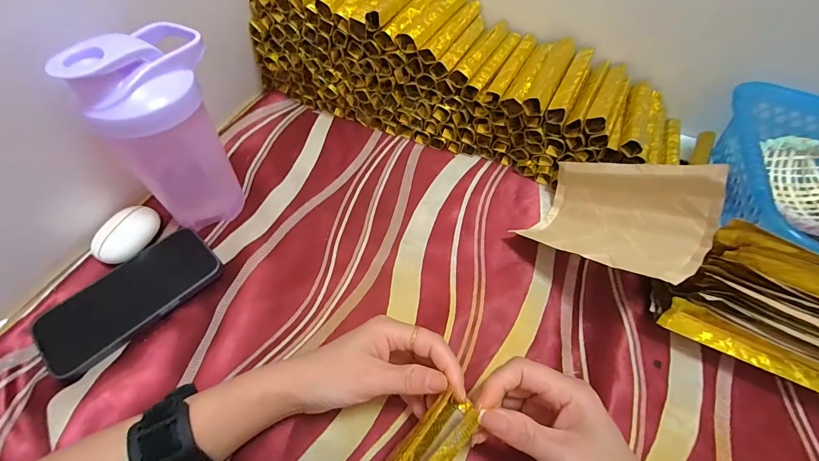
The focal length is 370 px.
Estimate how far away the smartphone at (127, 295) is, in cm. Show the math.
Edge pixels: (42, 359), (204, 243)
Real size across the line of sight ~ 18.1 cm
Size in pixels = sqrt((204 - 42)**2 + (359 - 243)**2) = 199 px
Distance from the camera = focal length * real size / size in pixels = 370 * 18.1 / 199 = 33.7 cm
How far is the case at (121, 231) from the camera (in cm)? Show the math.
Edge pixels: (97, 260), (153, 209)
Real size across the line of sight ~ 7.4 cm
Size in pixels = sqrt((153 - 97)**2 + (260 - 209)**2) = 76 px
Distance from the camera = focal length * real size / size in pixels = 370 * 7.4 / 76 = 36.0 cm
